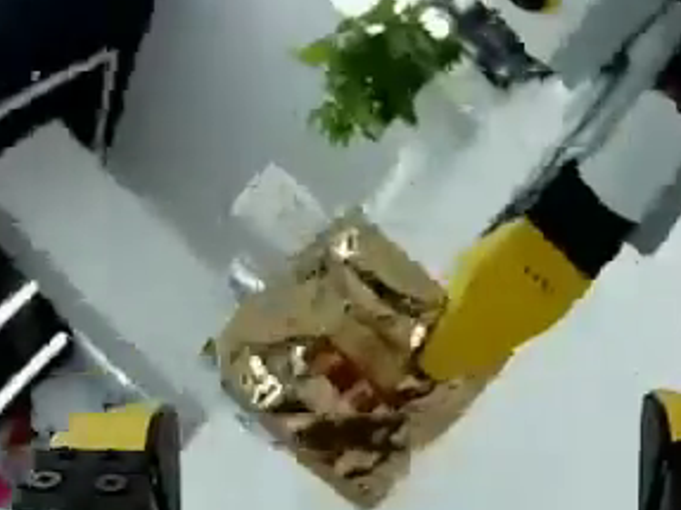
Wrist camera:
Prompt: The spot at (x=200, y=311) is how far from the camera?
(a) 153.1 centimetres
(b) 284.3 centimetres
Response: (b)

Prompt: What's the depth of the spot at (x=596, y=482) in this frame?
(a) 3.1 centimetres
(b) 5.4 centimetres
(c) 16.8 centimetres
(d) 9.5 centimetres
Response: (c)

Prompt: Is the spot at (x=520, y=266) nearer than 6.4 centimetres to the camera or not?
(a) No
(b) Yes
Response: (a)

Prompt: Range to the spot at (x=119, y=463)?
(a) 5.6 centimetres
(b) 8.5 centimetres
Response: (b)

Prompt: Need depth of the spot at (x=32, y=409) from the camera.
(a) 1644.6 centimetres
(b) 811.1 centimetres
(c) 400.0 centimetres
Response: (c)

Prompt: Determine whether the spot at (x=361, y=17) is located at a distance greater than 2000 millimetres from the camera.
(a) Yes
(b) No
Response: (b)

